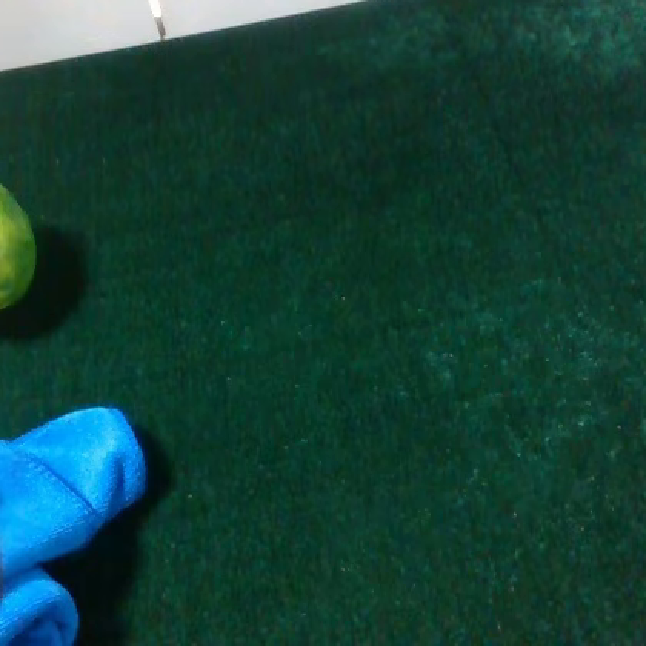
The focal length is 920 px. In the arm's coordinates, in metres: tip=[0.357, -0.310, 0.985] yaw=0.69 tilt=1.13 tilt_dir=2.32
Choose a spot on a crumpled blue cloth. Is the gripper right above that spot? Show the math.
Crumpled blue cloth: at (29, 499)
Spot straight below the gripper: below the image
Offset right in the image: about -0.123 m
Offset up in the image: about 0.099 m
Image right, in the arm's axes = (cos(yaw), sin(yaw)) = (cos(0.69), sin(0.69)) = (0.771, 0.637)
Image up, in the arm's axes = (-sin(yaw), cos(yaw)) = (-0.637, 0.771)
Move = offset right * image right + offset up * image up = -0.123 * (0.771, 0.637) + 0.099 * (-0.637, 0.771) = (-0.158, -0.002) m
New position = tip + move = (0.357, -0.310) + (-0.158, -0.002) = (0.199, -0.312) m
Distance to move = sqrt((-0.158)^2 + (-0.002)^2) = 0.158 m
Lined up (within 0.02 m)? 0.158 >= 0.02, so no
